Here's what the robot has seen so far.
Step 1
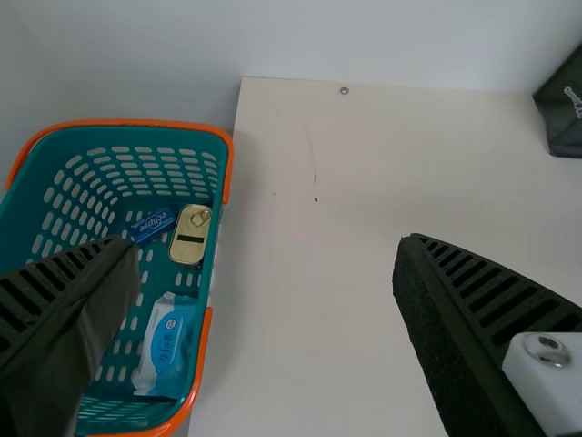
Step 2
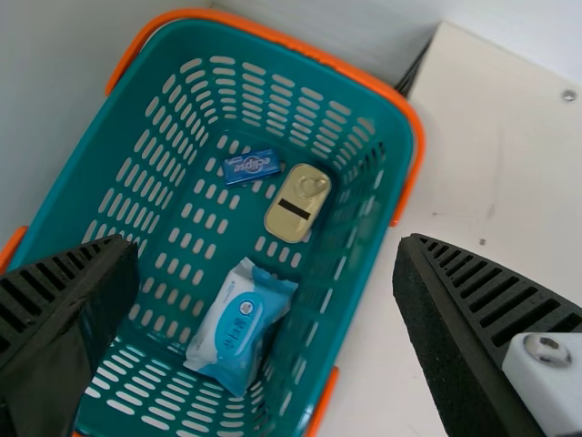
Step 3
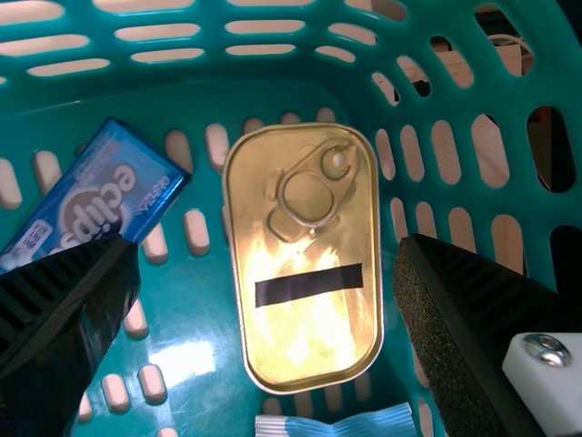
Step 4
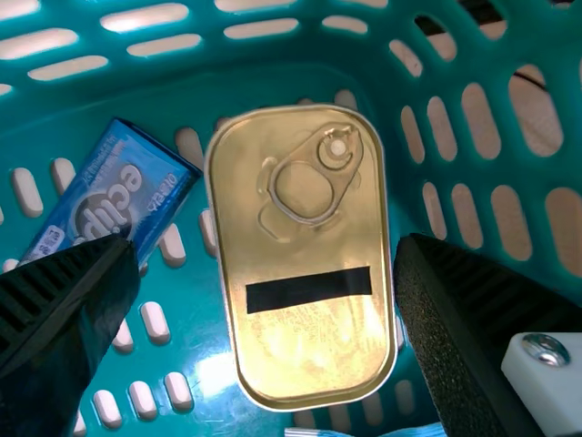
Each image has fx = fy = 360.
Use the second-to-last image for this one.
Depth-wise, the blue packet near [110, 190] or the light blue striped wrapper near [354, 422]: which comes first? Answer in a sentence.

The blue packet is closest.

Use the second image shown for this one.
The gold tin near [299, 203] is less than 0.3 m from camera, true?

No.

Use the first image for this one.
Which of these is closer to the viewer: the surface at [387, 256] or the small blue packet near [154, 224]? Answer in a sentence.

The surface at [387, 256] is closest.

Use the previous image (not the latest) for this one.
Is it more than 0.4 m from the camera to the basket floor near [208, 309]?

No.

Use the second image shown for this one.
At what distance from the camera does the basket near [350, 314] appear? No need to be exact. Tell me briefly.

Roughly 0.28 m from the viewpoint.

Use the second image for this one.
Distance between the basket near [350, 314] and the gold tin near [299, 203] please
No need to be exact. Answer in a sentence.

I get 0.20 m.

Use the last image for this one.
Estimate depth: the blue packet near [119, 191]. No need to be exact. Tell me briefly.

Close to 0.13 m.

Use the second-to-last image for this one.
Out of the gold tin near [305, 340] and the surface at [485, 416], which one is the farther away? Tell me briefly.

the gold tin near [305, 340]

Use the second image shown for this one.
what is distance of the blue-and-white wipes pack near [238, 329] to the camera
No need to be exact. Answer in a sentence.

It's roughly 0.41 m from the lens.

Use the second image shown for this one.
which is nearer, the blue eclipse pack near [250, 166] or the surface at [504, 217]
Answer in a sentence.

That would be the surface at [504, 217].

